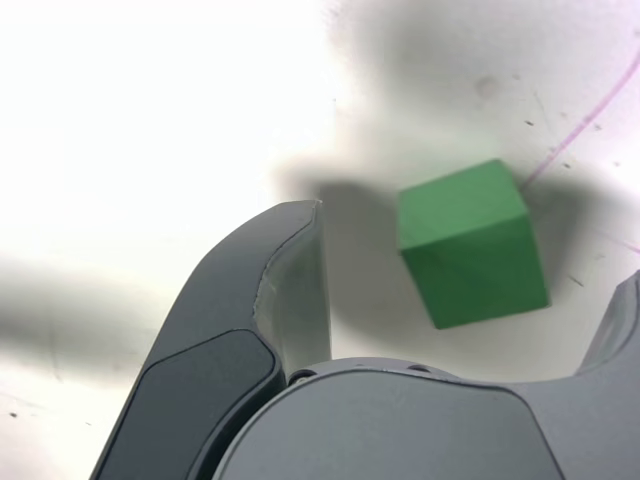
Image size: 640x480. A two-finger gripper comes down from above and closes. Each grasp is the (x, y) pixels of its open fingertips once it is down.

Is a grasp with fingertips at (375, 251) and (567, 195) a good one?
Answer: Yes

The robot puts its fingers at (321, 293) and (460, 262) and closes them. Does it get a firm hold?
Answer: No

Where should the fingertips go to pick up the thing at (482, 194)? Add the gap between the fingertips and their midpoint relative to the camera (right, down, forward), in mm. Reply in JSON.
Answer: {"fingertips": [[387, 251], [554, 205]], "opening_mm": 63, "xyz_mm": [57, -4, 150]}

